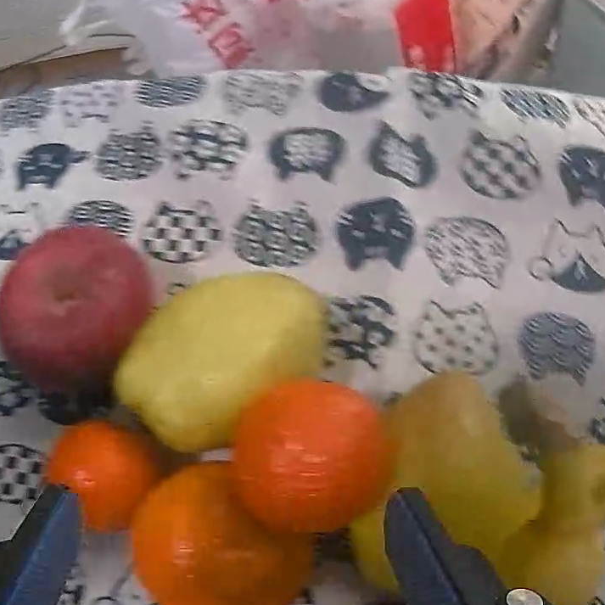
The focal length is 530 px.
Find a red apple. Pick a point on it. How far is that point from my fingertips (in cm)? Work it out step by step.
Where the fingertips would meet: pixel (236, 508), depth ≈ 12.9 cm
Red apple: pixel (77, 290), depth ≈ 19.5 cm
Forward = object depth − fingertip depth = 19.5 − 12.9 = 6.6 cm
Right of the fingertips ≈ -6.1 cm
Down from the fingertips ≈ -6.5 cm
Distance = √(forward² + right² + down²) = √(6.6² + (-6.1)² + (-6.5)²) = 11.1 cm
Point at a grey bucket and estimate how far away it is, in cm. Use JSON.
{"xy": [601, 57], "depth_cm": 42.2}
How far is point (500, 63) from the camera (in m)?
0.551
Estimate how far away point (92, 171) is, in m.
0.271
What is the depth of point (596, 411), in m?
0.195
